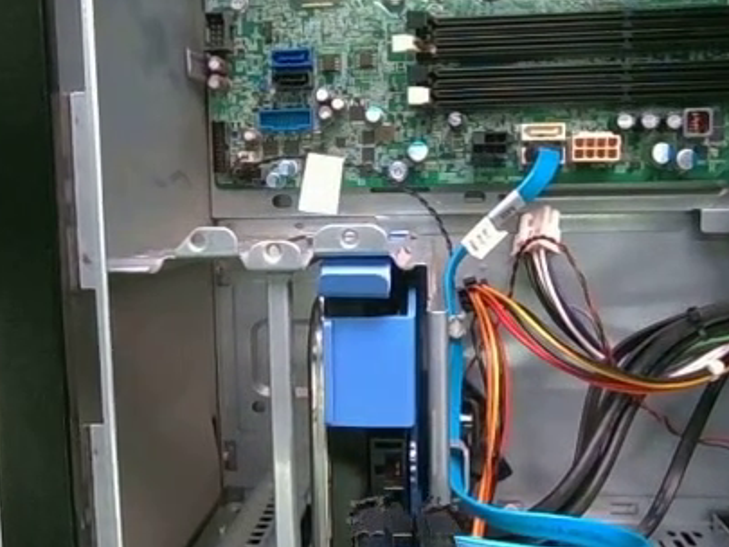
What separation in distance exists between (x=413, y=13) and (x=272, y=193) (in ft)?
0.315

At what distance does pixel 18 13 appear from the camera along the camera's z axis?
0.150 meters

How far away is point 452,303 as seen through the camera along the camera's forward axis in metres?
0.252

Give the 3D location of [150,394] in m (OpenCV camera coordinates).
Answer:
(-0.075, 0.042, 0.247)

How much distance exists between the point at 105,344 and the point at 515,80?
19.7cm

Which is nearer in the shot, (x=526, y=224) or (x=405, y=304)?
(x=405, y=304)

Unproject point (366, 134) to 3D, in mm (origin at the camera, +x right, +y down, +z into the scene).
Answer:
(1, -59, 300)

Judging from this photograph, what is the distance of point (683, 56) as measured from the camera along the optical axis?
0.283 m

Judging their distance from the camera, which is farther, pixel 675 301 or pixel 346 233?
pixel 675 301

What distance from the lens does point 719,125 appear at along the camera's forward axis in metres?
0.285

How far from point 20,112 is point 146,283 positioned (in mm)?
101

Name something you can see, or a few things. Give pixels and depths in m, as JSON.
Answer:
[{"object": "disk", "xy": [366, 349], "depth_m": 0.167}]

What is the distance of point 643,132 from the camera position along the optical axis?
0.288 meters

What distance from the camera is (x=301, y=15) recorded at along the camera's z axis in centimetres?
29.8

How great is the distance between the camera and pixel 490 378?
0.267 metres

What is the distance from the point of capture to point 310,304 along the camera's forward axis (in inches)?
6.96

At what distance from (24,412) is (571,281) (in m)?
0.222

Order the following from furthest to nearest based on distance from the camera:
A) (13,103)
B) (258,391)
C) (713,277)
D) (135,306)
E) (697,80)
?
(258,391) > (713,277) > (697,80) > (135,306) > (13,103)
